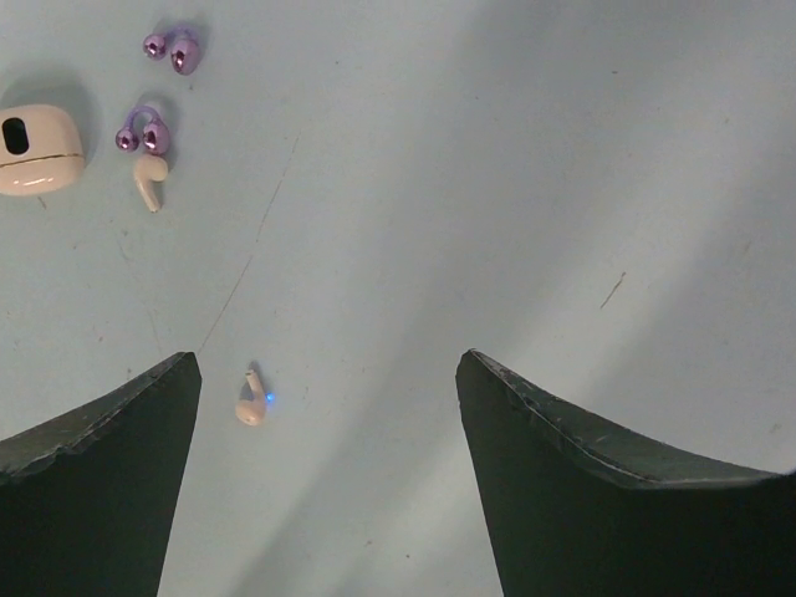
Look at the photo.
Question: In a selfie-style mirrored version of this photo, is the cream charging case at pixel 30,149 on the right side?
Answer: yes

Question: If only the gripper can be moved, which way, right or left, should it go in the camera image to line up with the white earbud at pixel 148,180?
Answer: left

